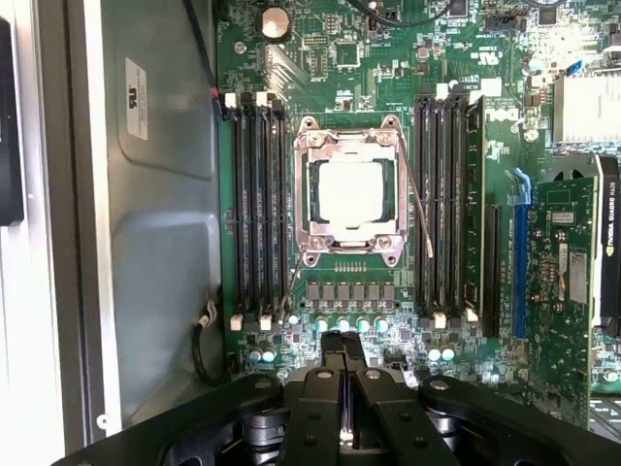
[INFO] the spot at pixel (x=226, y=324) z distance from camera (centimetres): 27.4
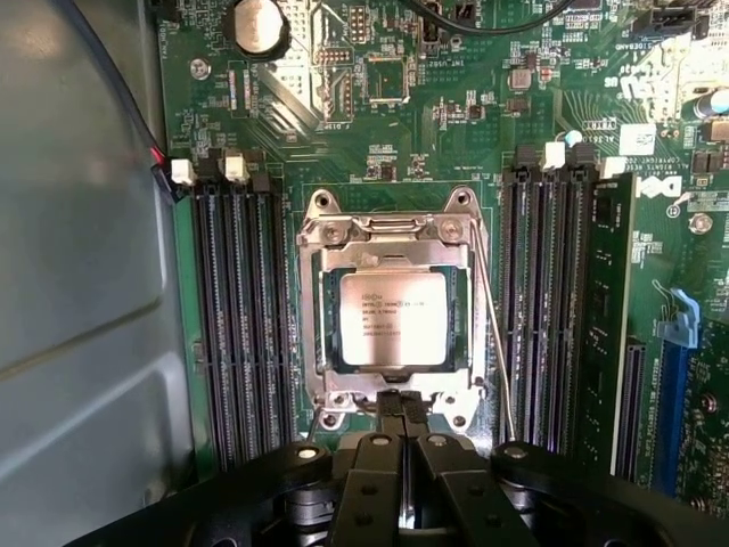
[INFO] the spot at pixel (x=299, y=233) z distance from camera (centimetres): 18.1
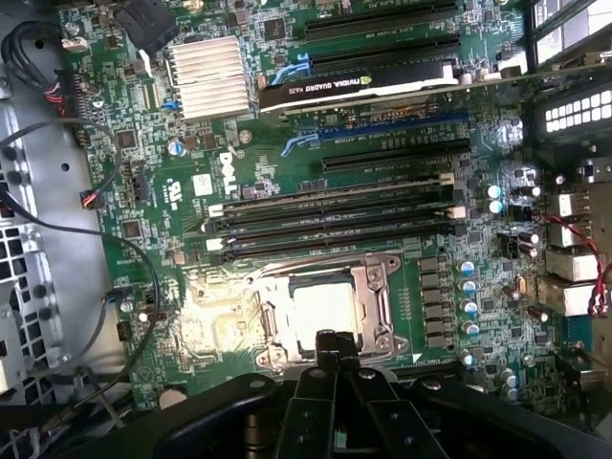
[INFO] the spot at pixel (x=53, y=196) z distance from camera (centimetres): 26.6
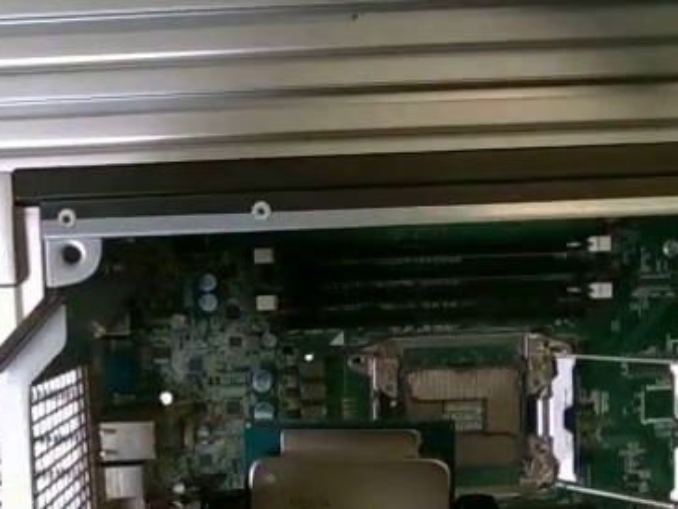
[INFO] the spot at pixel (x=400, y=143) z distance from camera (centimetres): 36.3
